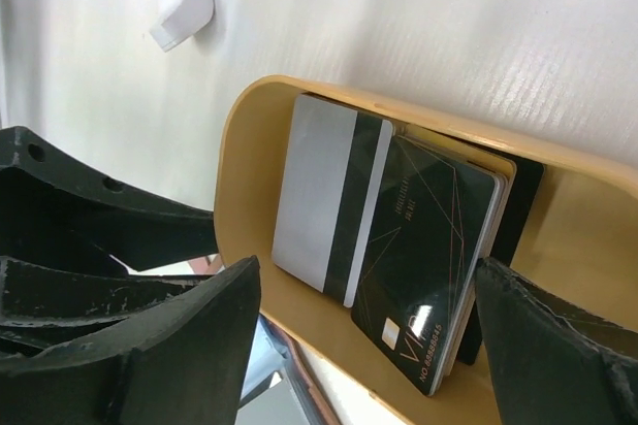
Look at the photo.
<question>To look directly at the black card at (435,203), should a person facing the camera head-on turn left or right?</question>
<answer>left</answer>
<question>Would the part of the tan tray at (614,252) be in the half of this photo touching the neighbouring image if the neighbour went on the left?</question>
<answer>no</answer>
